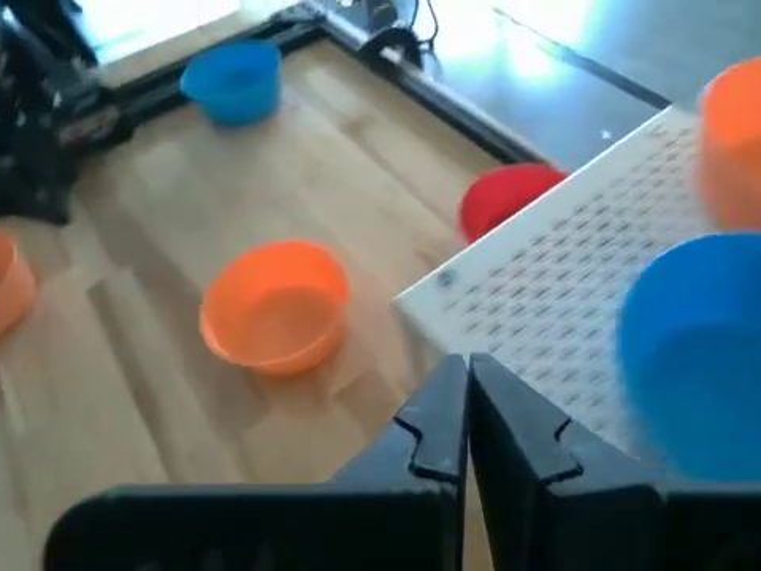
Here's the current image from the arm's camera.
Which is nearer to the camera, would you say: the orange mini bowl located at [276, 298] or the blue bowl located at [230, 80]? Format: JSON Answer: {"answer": "orange mini bowl"}
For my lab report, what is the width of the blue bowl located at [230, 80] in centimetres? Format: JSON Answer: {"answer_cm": 12.2}
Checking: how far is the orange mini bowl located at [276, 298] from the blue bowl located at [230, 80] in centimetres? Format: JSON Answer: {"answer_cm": 35.9}
